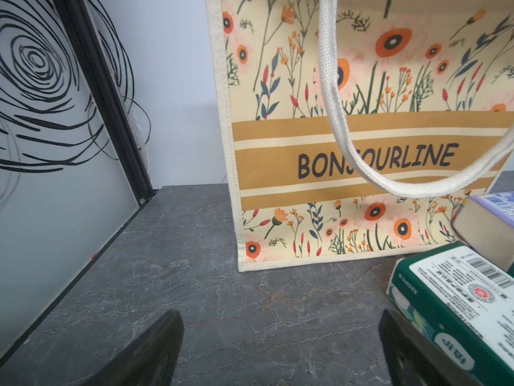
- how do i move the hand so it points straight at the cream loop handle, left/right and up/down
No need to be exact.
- right 93 mm, up 7 mm
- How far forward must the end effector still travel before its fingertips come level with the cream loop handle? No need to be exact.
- about 122 mm
